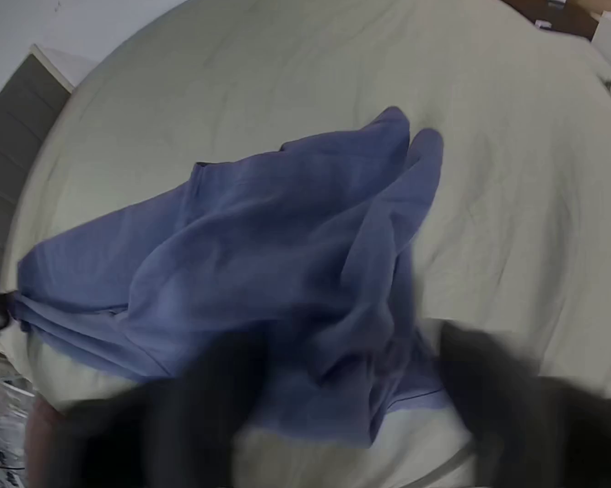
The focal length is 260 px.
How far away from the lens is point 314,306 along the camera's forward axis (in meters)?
0.18

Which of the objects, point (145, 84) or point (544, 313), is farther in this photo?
point (145, 84)

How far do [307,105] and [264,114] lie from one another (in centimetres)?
4.1

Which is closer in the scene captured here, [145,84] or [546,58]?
[546,58]

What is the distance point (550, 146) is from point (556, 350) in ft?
0.51

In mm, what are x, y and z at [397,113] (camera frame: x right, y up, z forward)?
(70, 104, 179)

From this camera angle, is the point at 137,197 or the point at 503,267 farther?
the point at 137,197

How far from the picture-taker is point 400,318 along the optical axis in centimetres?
15.7

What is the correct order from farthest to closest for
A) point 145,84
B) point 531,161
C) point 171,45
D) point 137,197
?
point 171,45 → point 145,84 → point 137,197 → point 531,161

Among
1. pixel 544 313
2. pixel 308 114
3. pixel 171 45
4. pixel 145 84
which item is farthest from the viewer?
pixel 171 45

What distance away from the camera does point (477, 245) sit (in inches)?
5.37

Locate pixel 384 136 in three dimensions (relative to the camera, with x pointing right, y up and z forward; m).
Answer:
(0.069, 0.096, 0.210)

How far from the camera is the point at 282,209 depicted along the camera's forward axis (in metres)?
0.21

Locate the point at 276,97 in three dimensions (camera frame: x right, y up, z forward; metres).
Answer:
(-0.032, 0.137, 0.220)

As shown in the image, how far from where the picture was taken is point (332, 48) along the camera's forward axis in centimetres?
22.5

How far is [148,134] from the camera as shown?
27.5 centimetres

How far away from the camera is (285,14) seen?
11.32 inches

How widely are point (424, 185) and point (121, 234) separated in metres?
0.34

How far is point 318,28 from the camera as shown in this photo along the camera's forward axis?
0.810 ft

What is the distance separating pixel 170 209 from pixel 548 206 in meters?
0.34

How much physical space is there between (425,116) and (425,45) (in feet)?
0.36

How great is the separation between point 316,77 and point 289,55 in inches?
2.57

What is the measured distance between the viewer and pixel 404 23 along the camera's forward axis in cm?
21.3
